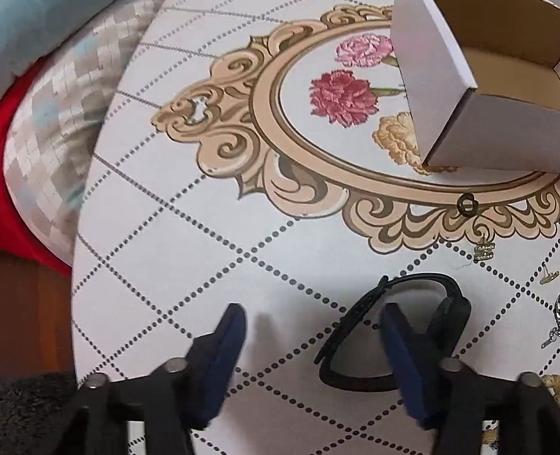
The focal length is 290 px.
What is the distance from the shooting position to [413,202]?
0.471ft

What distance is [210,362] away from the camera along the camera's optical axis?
0.261 feet

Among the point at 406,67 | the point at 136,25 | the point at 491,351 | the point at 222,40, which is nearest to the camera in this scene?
the point at 491,351

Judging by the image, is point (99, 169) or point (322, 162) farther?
point (99, 169)

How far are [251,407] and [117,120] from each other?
227 mm

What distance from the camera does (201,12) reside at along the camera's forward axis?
21.9 cm

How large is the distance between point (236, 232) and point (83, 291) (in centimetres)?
12.7

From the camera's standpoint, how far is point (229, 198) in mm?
163

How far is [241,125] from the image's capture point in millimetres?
174

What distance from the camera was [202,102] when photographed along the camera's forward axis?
18.5cm

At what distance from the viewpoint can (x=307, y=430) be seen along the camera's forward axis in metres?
0.126

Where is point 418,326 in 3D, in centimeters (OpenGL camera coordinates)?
(7.0, -5.1, -12.9)

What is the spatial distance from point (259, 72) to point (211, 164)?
0.076 metres

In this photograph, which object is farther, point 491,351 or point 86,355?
point 86,355

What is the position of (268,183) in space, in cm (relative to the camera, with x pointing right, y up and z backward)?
(-0.6, 2.5, -16.1)

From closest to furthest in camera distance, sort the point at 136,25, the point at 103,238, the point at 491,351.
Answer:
the point at 491,351
the point at 103,238
the point at 136,25

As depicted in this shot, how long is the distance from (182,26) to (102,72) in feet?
0.342

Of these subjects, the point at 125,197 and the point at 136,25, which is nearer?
the point at 125,197

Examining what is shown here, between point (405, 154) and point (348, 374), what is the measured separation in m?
0.125

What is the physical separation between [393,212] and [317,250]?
46mm

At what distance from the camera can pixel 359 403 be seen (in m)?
0.125

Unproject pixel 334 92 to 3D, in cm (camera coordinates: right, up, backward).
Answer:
(3.3, 8.7, -16.9)

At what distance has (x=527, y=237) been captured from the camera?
125mm
